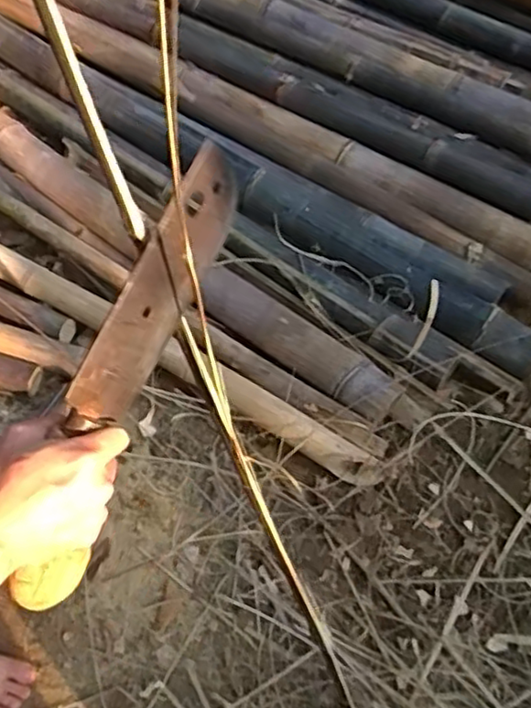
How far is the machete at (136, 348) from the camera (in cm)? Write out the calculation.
Edge pixels: (217, 145), (23, 607)
Real size ≈ 38.4 cm
Size in pixels = sqrt((217 - 23)^2 + (607 - 145)^2) = 501 px
Focal length ≈ 670 px
Distance from the camera = focal length * real size / size in pixels = 670 * 38.4 / 501 = 51.4 cm
